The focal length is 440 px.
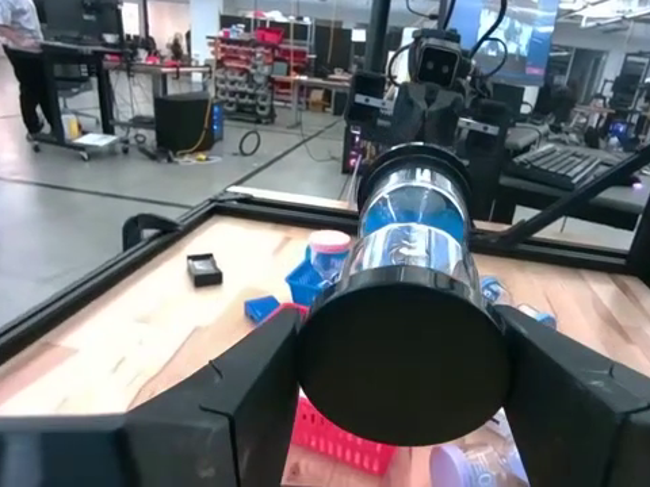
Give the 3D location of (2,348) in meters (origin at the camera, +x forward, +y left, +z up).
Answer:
(0.401, 0.281, -0.092)

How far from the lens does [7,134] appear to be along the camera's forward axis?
4.580 m

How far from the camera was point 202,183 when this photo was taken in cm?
377.0

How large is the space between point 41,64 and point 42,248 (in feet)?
7.070

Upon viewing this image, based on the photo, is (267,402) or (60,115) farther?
(60,115)

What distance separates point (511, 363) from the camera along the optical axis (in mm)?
86

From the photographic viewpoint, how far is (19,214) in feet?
9.473

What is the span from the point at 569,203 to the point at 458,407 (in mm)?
688

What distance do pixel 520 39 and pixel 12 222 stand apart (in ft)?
9.600

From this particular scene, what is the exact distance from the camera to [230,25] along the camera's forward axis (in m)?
4.812

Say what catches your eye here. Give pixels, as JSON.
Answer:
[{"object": "blue-and-clear cylinder", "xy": [406, 238]}]

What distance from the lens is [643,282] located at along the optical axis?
65.4 cm

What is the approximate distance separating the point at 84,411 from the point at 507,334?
0.370 m

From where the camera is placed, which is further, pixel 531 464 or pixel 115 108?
pixel 115 108

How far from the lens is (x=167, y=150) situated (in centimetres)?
436.3

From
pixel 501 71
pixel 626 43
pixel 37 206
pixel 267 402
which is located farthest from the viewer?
pixel 626 43

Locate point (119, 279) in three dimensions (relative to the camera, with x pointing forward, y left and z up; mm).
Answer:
(549, 247, -44)

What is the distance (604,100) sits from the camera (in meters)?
4.079
